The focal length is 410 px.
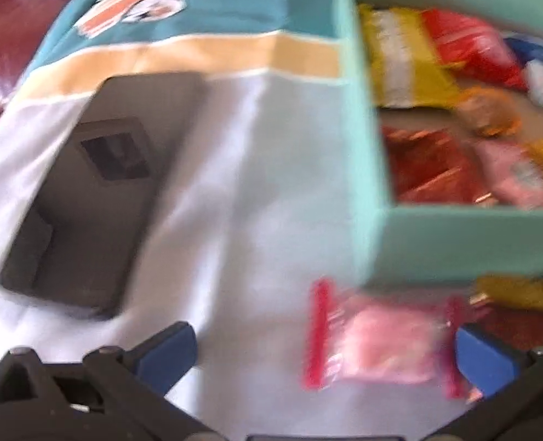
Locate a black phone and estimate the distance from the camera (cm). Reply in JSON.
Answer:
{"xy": [99, 193], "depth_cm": 19.8}

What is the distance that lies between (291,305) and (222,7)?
267mm

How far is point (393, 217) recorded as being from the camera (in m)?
0.12

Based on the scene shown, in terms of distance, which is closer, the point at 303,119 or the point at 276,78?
the point at 303,119

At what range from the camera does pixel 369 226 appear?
0.463ft

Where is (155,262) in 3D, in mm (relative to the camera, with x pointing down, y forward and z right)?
(19, 180, -53)

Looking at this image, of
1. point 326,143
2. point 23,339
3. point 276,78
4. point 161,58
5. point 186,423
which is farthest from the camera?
point 161,58

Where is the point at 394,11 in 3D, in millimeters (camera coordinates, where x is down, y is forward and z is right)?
(-157, 265, 87)

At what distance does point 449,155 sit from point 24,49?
1.815 ft

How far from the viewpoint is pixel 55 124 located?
9.85 inches

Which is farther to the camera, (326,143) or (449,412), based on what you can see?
(326,143)

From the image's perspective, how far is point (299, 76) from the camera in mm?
249

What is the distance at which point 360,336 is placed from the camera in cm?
15.4

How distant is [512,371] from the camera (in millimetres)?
87

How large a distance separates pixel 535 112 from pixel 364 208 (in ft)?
0.56

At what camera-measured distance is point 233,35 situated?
281 millimetres

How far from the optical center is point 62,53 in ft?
1.00

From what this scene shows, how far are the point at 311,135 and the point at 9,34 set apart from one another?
22.12 inches
